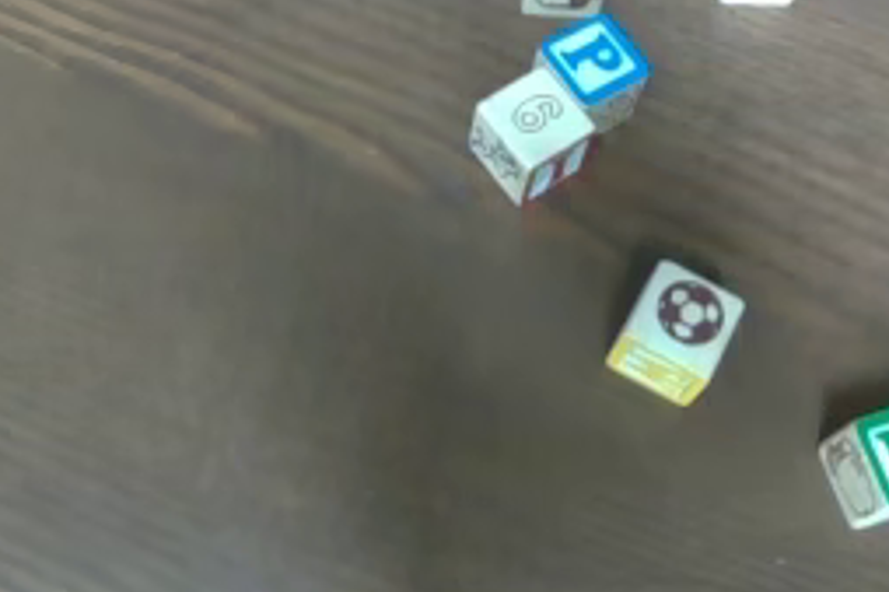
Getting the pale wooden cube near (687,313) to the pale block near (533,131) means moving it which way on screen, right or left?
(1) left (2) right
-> 1
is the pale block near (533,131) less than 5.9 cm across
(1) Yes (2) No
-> 1
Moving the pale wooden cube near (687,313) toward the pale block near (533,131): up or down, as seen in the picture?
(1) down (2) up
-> 2
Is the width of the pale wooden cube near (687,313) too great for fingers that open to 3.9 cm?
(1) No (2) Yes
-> 1
